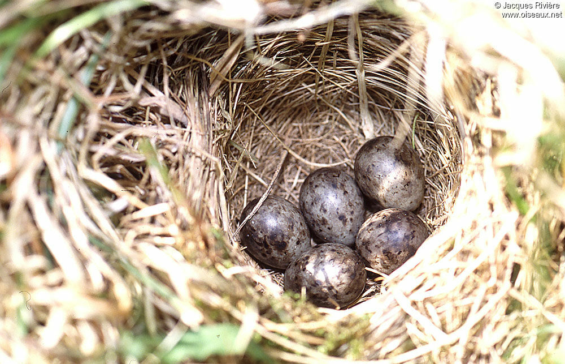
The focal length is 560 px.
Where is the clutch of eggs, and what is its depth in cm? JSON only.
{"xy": [343, 225], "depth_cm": 14.3}
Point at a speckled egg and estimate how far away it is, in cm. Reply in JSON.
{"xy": [327, 275], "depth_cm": 12.9}
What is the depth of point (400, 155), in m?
0.14
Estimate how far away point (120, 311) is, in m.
0.10
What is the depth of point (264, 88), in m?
0.14
